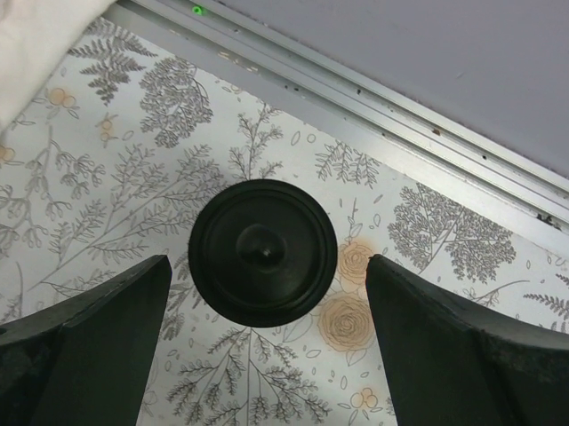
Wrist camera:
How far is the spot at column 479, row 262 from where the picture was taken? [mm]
273 mm

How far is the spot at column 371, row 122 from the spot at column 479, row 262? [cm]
13.1 cm

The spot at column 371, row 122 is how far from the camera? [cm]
30.9 cm

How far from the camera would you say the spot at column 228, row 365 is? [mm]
254 mm

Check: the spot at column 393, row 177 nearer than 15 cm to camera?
No

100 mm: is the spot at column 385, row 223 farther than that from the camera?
Yes

